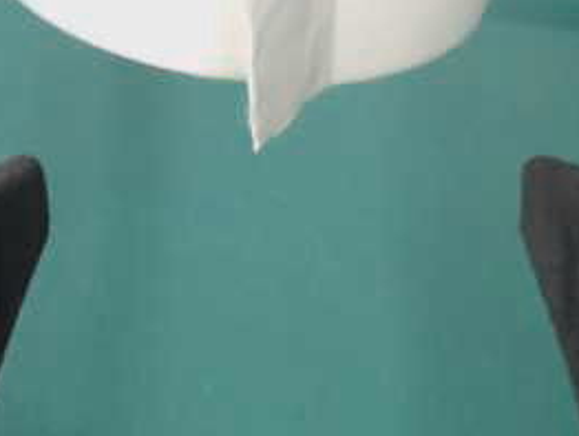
[request] In this picture, how far from the camera is pixel <173, 151> (millimetres)? Answer in JSON.
[reply] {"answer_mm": 461}
[request] If I'm looking through this camera, how far away is pixel <303, 187> (millimetres)? Answer in JSON.
[reply] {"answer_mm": 456}
[request] Compute the depth of pixel <230, 233> in camera coordinates. In millimetres, please. Answer in JSON.
[reply] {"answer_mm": 438}
[request] Pixel <387, 357> is how far from pixel <100, 339> (millimetres)? Answer in JSON.
[reply] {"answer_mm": 81}
[request] At what distance from the camera does pixel <100, 339> appear (millimetres)? Answer in JSON.
[reply] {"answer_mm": 402}
